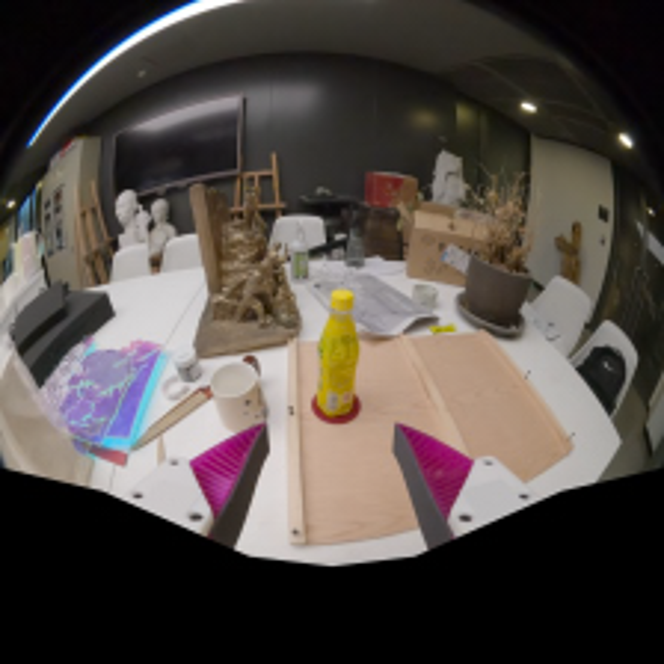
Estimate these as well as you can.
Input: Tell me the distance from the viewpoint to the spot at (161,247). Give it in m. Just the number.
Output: 1.92
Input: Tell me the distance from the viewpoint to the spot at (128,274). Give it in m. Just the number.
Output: 1.46
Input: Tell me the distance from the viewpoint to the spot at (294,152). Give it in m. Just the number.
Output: 2.01
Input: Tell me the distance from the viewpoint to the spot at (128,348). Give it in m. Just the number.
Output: 0.53
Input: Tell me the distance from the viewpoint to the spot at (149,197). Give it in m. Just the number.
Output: 1.89
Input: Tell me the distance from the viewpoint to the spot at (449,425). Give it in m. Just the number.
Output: 0.41
